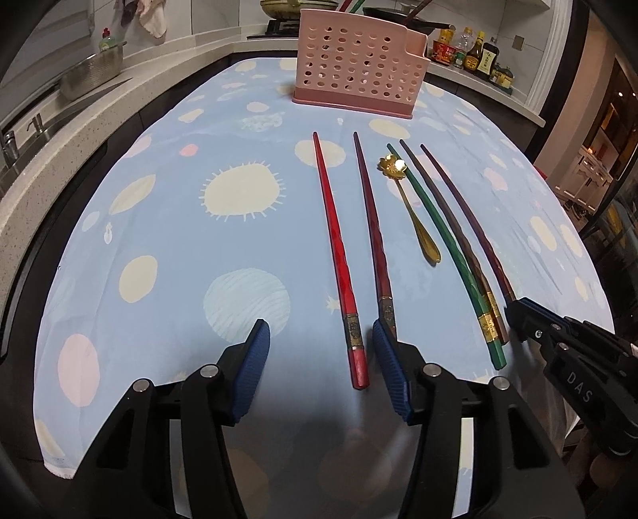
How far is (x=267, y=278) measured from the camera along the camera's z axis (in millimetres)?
140

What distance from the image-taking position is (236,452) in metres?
0.09

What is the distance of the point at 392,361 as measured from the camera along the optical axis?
8.6 centimetres

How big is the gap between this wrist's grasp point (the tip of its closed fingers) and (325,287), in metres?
0.02

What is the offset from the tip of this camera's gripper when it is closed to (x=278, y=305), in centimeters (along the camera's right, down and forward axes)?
(-2.2, -0.9, 0.2)

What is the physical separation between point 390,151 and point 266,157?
0.13 metres

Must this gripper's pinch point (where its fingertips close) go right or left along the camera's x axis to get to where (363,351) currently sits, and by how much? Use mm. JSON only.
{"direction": "right", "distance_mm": 23}

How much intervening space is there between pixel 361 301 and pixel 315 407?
64 millimetres

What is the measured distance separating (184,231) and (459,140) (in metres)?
0.38

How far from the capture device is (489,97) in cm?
62.8

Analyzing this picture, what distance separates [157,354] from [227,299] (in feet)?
0.17

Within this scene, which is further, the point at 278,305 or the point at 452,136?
the point at 452,136

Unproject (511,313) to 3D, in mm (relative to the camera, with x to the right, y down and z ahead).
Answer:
(140, 40, 135)

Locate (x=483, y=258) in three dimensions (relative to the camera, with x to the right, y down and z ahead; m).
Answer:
(0.133, -0.001, 0.168)

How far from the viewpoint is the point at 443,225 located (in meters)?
0.18

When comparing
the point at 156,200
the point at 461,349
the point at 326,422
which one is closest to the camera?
the point at 326,422

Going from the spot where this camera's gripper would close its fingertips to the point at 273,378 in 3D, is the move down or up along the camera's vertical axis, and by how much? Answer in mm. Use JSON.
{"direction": "down", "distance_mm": 24}

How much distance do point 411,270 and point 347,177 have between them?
0.10 m

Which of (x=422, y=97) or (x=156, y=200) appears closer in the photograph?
(x=156, y=200)

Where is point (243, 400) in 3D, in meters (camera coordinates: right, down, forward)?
(-0.026, 0.048, 0.071)

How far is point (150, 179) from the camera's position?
0.18 m

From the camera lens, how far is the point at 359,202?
18.5 cm

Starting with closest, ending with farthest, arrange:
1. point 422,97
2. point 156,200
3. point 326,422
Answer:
point 326,422 < point 156,200 < point 422,97

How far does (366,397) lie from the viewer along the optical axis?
10.8 centimetres

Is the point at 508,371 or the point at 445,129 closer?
the point at 508,371

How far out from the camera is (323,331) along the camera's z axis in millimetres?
126

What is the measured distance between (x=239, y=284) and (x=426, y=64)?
36.6 centimetres
